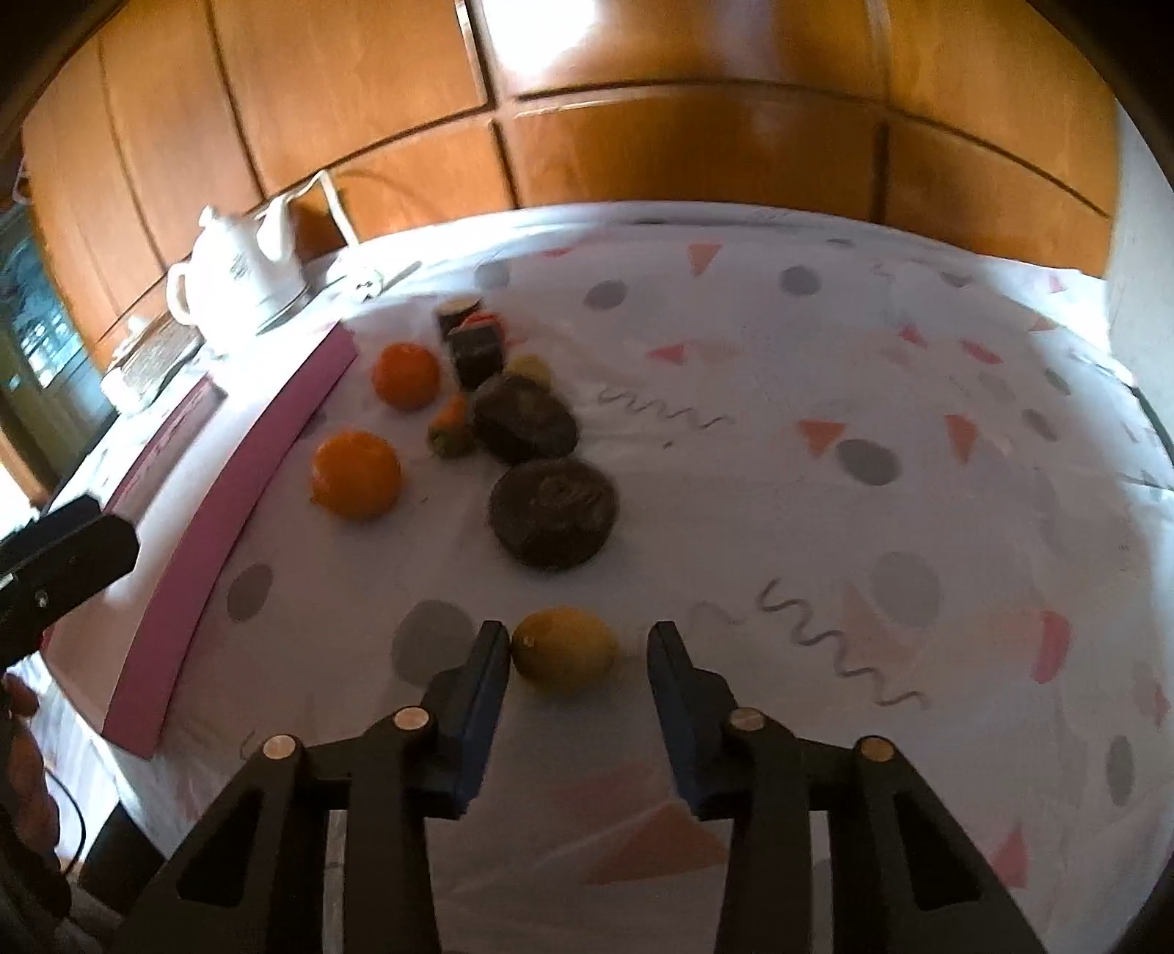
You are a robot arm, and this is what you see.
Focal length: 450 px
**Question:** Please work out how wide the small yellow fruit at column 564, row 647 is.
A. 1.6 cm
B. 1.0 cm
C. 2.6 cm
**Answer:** C

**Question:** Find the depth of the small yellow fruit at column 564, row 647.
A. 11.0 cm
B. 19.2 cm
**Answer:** A

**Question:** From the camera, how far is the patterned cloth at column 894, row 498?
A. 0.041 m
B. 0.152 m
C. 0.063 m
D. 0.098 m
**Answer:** B

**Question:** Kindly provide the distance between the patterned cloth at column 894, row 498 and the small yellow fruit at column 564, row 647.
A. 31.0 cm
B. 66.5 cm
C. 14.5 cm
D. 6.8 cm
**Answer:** C

